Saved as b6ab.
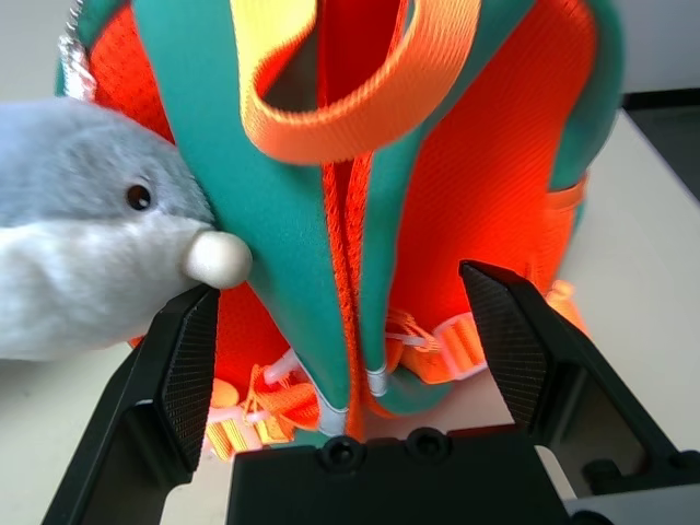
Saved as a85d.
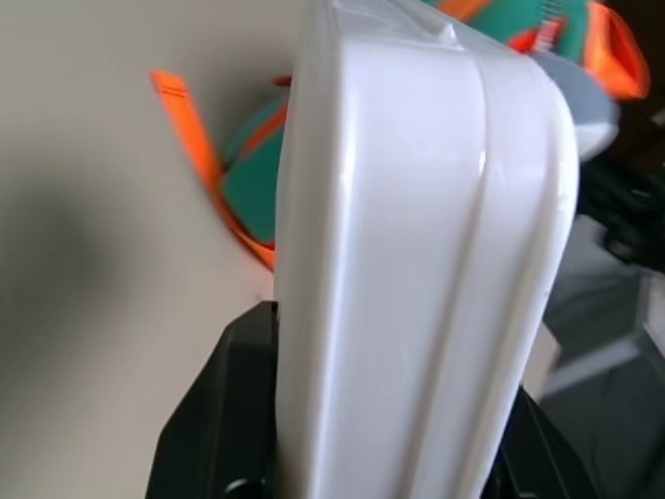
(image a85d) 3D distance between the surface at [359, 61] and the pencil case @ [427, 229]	1.9cm
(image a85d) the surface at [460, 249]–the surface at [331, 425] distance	2.6cm
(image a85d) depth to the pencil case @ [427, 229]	6.9cm
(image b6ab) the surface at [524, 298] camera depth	10.6cm
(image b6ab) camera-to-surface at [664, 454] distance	6.8cm
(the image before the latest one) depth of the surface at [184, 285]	12.4cm
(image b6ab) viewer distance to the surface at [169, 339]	9.7cm
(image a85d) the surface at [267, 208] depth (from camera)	40.6cm
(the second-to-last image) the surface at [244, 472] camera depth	6.4cm
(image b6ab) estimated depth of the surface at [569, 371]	8.8cm
